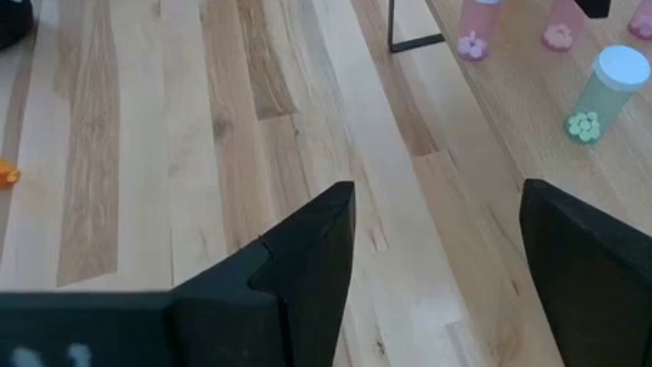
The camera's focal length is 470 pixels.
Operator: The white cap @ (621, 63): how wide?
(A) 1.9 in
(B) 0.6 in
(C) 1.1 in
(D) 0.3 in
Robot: C
